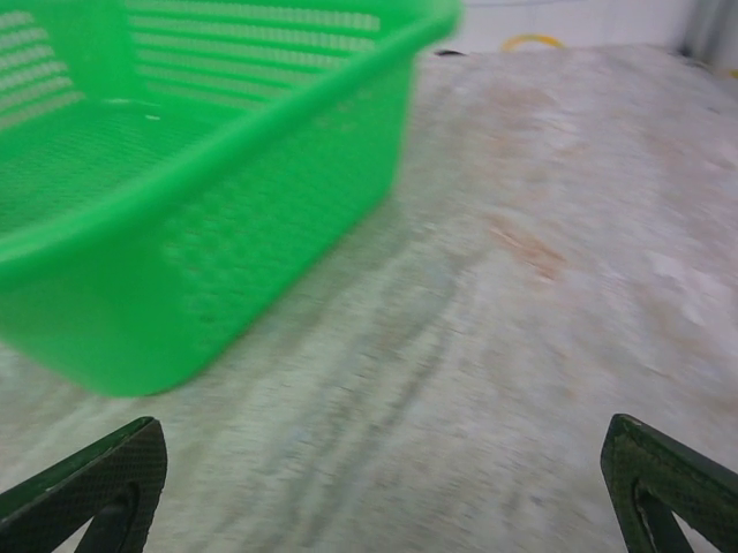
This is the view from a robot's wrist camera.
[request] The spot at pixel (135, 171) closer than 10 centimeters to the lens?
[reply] No
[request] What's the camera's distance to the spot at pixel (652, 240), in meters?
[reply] Approximately 0.220 meters
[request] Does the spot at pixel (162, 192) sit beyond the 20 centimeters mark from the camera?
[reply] No
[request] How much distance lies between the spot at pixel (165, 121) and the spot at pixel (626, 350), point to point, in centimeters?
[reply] Approximately 36.4 centimeters
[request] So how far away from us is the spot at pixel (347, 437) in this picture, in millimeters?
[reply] Approximately 156 millimeters
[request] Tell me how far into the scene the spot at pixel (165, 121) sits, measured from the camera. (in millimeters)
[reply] Approximately 365 millimeters
